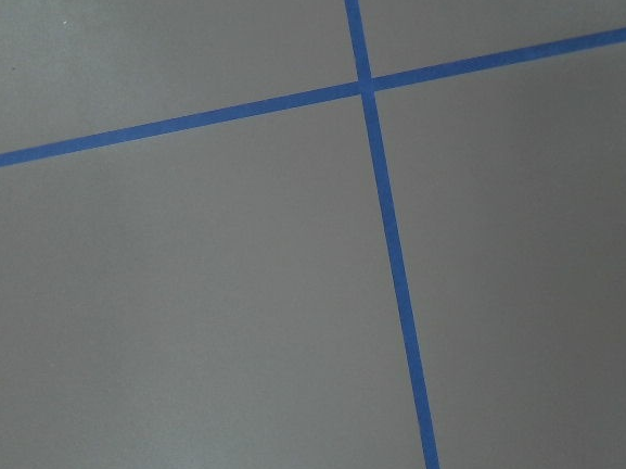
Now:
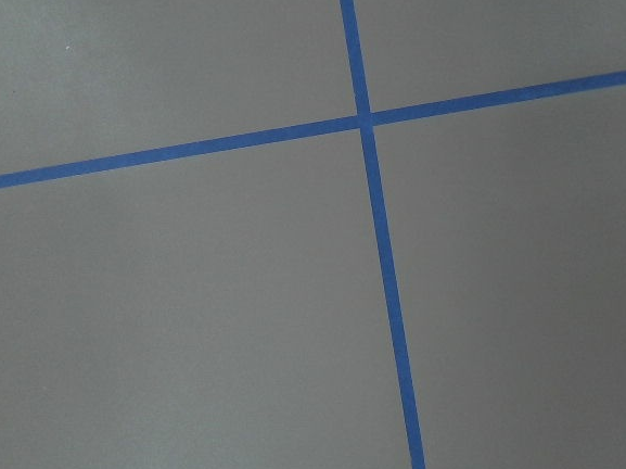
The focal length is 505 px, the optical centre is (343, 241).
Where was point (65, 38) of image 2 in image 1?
[62, 13]
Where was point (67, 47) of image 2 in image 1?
[64, 22]
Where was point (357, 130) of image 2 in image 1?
[358, 96]
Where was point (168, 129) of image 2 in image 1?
[167, 102]
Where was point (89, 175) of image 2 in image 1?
[90, 150]
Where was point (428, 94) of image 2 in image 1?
[429, 57]
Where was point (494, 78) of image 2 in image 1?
[497, 38]
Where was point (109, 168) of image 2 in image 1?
[109, 143]
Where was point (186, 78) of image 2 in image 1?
[183, 49]
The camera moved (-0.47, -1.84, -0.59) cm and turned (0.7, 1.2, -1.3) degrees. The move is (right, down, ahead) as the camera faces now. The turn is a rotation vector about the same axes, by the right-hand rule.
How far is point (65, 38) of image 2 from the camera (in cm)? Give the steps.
In image 1: (62, 13)
Lens distortion: small
With the camera's turn undone = (62, 13) rotated by (-0.7, -1.2, 1.3) degrees = (55, 11)
Disparity in y = 11 − 38 = -27 px
Pixels from centre = 11 − 241 = -230 px
Depth = (focal length × move down − pixels from centre × move ahead) ÷ disparity = (505 × (-1.84) − (-230) × (-0.59)) ÷ (-27) = (-929.2 − 135.7) ÷ (-27) = -1064.9 ÷ (-27) = 39.4 cm
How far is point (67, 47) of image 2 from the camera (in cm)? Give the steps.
In image 1: (64, 22)
Lens distortion: small
With the camera's turn undone = (64, 22) rotated by (-0.7, -1.2, 1.3) degrees = (57, 20)
Disparity in y = 20 − 47 = -27 px
Pixels from centre = 20 − 241 = -221 px
Depth = (focal length × move down − pixels from centre × move ahead) ÷ disparity = (505 × (-1.84) − (-221) × (-0.59)) ÷ (-27) = (-929.2 − 130.39) ÷ (-27) = -1059.59 ÷ (-27) = 39.2 cm
